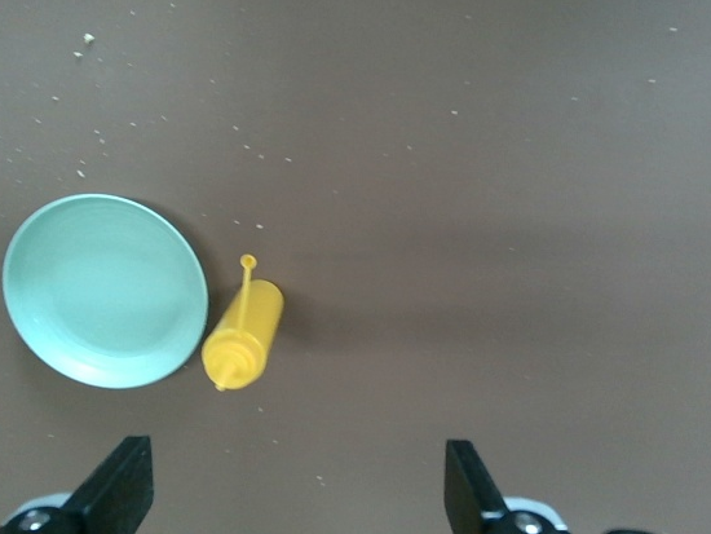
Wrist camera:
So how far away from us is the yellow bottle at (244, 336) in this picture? approx. 37.1 centimeters
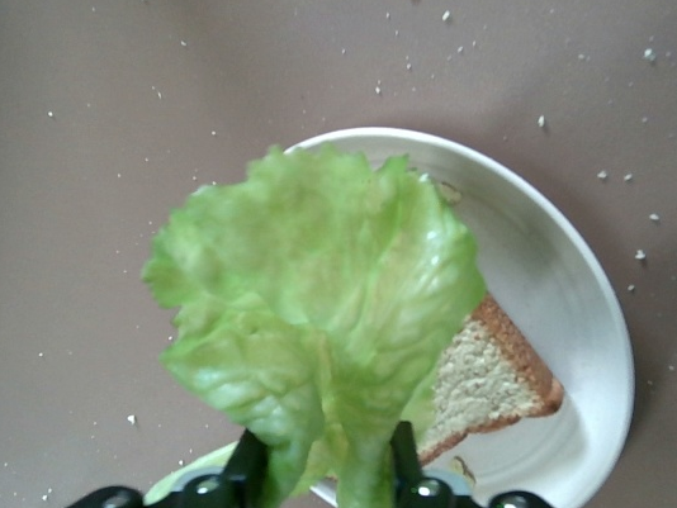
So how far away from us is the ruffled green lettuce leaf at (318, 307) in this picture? approx. 13.4 centimeters
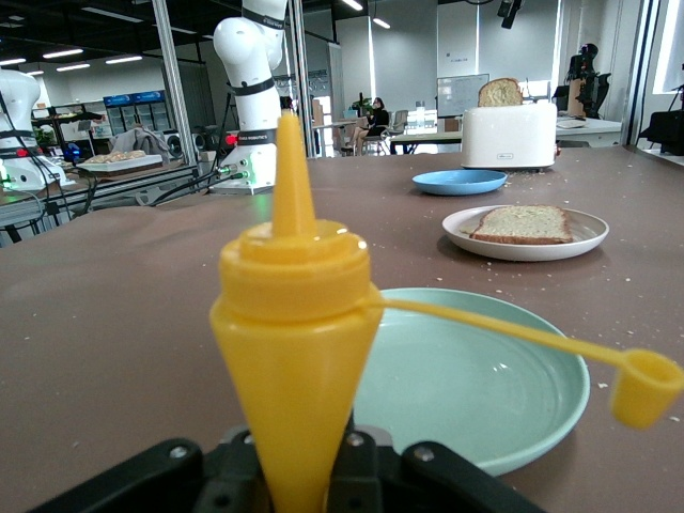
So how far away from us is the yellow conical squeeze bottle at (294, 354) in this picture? approx. 8.8 centimeters
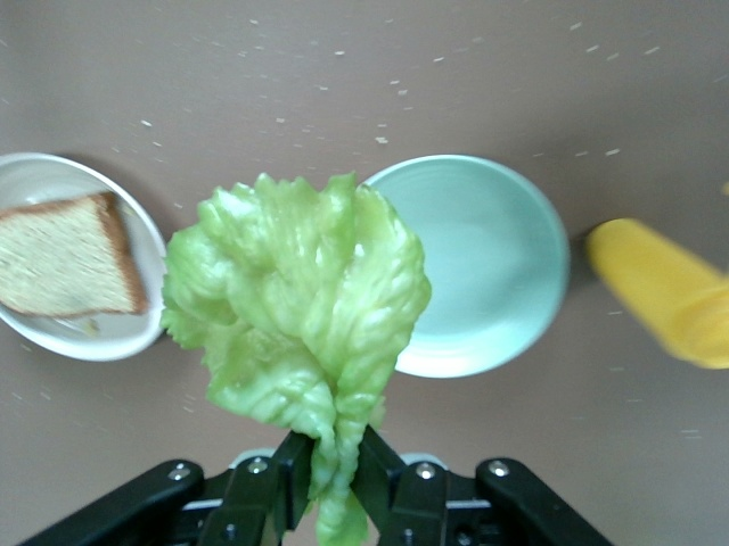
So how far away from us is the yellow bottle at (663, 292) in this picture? approx. 25.2 centimeters
